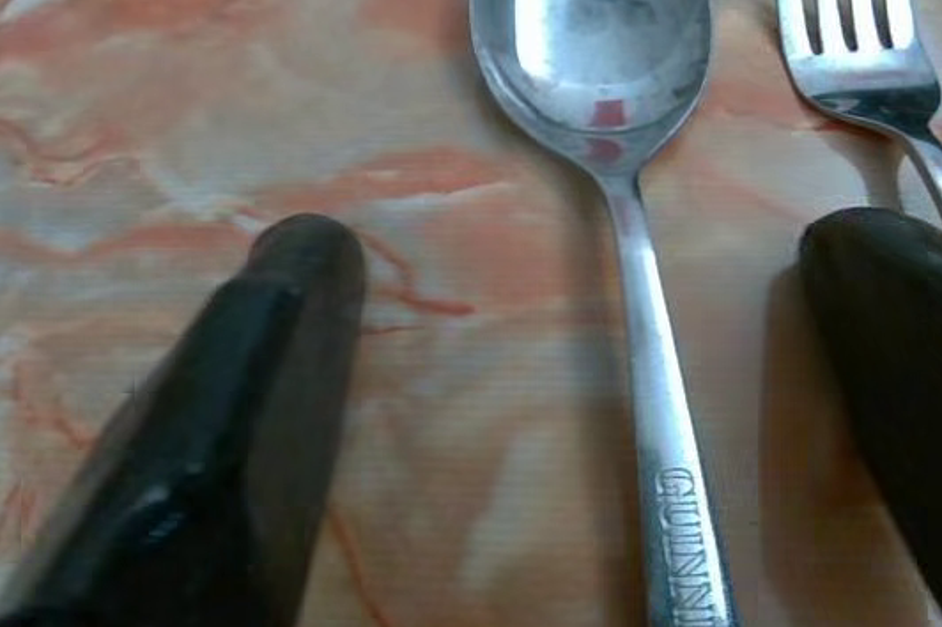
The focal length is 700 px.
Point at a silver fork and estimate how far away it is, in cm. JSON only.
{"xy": [877, 84], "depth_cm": 11.8}
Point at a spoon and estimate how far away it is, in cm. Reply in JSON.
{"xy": [590, 11], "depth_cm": 11.5}
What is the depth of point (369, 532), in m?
0.093
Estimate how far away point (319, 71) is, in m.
0.134
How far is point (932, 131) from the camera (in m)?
0.112
